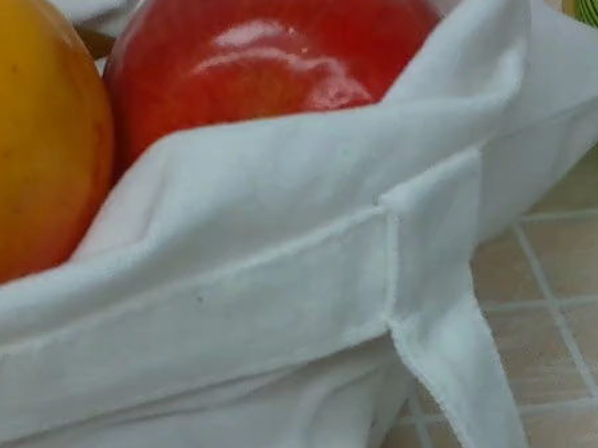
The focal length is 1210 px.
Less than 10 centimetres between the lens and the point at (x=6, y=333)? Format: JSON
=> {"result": false}
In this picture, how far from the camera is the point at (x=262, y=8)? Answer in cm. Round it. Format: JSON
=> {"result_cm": 24}
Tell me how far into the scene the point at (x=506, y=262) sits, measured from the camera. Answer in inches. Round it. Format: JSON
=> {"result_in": 15}
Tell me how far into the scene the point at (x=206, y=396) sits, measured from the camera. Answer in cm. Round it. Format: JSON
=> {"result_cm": 23}
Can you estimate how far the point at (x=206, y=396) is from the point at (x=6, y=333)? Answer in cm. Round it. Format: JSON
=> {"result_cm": 5}
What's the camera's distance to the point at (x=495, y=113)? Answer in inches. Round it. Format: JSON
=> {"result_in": 9}
